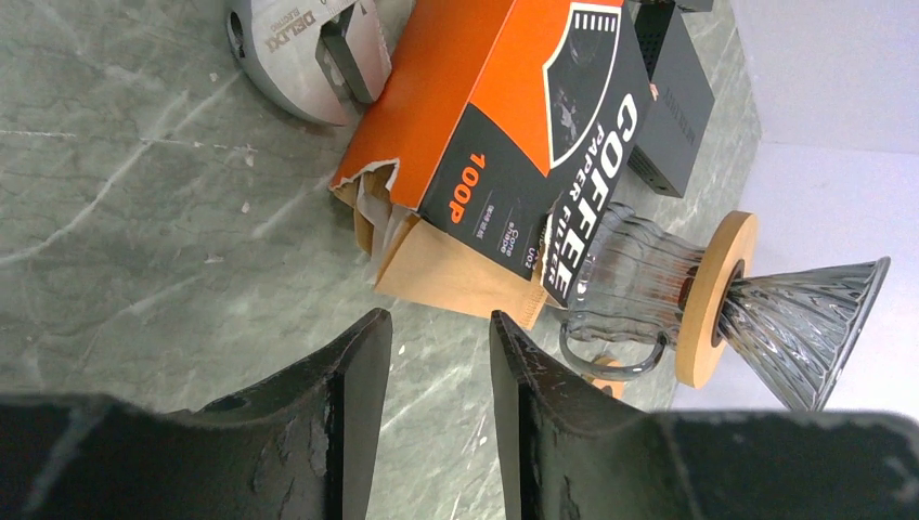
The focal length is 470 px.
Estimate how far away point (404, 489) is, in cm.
27.4
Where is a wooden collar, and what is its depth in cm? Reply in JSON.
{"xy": [716, 298], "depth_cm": 27.7}
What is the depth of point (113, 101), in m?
0.13
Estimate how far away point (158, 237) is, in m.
0.14
